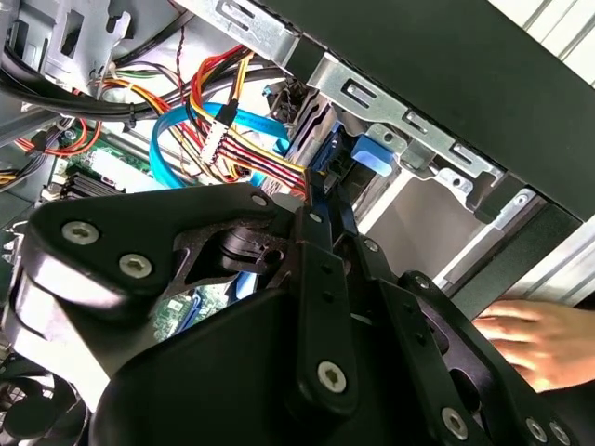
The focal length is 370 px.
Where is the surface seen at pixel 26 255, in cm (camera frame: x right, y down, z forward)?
(-4.9, 0.6, 6.6)

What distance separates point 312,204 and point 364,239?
0.02 m

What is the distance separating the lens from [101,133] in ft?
0.98

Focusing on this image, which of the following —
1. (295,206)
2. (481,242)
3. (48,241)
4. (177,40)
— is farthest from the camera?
(177,40)

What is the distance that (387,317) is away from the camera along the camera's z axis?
90mm

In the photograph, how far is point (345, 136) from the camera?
154 millimetres

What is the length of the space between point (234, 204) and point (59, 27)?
0.19 metres

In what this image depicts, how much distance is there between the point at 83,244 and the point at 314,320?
0.05m

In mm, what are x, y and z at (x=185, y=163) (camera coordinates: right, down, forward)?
(-92, -48, 305)

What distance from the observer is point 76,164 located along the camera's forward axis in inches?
11.81

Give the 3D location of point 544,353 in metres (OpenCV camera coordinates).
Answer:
(0.248, 0.133, 0.364)

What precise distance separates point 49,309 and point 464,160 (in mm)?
135

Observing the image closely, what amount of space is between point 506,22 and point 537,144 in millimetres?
44

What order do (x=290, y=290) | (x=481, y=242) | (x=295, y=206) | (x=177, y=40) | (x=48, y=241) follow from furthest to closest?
(x=177, y=40)
(x=481, y=242)
(x=295, y=206)
(x=290, y=290)
(x=48, y=241)

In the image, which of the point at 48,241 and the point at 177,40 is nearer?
the point at 48,241

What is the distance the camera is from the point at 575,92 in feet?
0.39

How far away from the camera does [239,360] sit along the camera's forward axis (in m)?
0.07

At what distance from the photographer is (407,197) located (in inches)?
10.69

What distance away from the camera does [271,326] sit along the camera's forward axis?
0.258 ft

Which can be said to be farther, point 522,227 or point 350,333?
point 522,227

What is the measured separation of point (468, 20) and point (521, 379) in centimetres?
10.2

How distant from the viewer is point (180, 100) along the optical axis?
9.16 inches

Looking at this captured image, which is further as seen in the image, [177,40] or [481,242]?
[177,40]
